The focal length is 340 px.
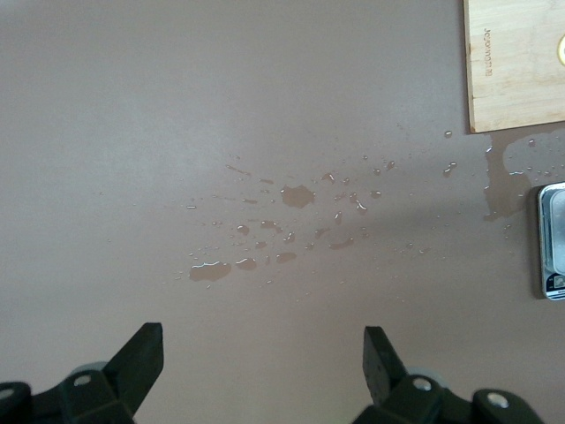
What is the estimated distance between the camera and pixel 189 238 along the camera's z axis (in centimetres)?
58.5

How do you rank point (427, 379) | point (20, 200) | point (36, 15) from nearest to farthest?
point (427, 379) < point (36, 15) < point (20, 200)

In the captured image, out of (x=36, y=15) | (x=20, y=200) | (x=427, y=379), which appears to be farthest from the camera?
(x=20, y=200)

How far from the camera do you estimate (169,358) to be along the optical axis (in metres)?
0.622

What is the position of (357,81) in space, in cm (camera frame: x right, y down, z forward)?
(11.5, -21.5, 54.6)

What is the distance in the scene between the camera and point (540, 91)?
1.762ft

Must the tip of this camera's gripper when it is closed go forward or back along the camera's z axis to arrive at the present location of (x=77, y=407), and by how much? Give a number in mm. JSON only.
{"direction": "back", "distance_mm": 71}

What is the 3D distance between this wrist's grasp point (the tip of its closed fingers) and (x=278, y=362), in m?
0.505

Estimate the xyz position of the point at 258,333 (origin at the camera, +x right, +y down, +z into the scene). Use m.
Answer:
(-0.049, 0.212, 0.616)

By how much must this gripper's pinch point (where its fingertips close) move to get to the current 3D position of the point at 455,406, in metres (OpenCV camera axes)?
(0.062, -0.004, -0.061)

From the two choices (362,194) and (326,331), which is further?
(326,331)

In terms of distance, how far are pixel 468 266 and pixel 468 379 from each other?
221mm

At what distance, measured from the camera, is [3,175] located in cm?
56.3

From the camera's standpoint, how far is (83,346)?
61.6 centimetres

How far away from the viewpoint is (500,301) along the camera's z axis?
0.611m

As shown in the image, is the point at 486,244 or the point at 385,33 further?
the point at 486,244

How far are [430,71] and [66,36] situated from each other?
576 mm

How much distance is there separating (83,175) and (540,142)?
76.3 cm

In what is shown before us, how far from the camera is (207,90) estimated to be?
1.790ft

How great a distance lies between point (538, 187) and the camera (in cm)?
57.7

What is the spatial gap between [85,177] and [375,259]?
51.1 cm

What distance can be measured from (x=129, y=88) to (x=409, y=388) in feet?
1.913

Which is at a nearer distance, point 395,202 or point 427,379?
point 427,379

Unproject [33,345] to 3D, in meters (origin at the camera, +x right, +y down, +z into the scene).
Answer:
(-0.455, 0.235, 0.614)

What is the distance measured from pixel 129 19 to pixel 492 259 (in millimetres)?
720

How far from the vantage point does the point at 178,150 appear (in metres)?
0.561

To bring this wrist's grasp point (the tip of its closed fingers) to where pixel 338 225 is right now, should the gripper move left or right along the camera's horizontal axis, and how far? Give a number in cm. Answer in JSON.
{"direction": "right", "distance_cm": 10.1}
